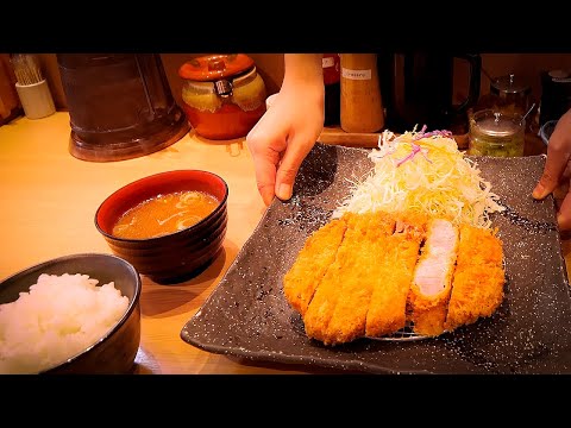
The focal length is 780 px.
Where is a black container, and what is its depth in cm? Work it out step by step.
Location: (119, 105)
Edge pixels: (60, 70), (177, 139)
Size in pixels = sqrt((177 - 60)^2 + (139 - 70)^2) = 136 px
Actual size ≈ 16.4 cm
Depth = focal length * actual size / size in pixels = 780 * 16.4 / 136 = 94.1 cm
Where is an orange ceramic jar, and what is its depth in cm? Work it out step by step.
Location: (223, 95)
Edge pixels: (202, 57), (244, 136)
Size in pixels = sqrt((244 - 202)^2 + (136 - 57)^2) = 89 px
Actual size ≈ 10.8 cm
Depth = focal length * actual size / size in pixels = 780 * 10.8 / 89 = 94.7 cm
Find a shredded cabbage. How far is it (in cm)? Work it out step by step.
Location: (424, 180)
Edge pixels: (353, 182), (497, 196)
Size in pixels = sqrt((497 - 353)^2 + (196 - 182)^2) = 145 px
Actual size ≈ 14.7 cm
Depth = focal length * actual size / size in pixels = 780 * 14.7 / 145 = 79.1 cm
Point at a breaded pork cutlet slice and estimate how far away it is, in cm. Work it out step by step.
Location: (358, 275)
Edge pixels: (340, 342), (376, 212)
Size in pixels = sqrt((376 - 340)^2 + (342 - 212)^2) = 135 px
Actual size ≈ 11.9 cm
Depth = focal length * actual size / size in pixels = 780 * 11.9 / 135 = 68.8 cm
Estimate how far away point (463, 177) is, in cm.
78.3
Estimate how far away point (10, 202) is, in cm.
88.4
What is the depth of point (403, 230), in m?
0.716
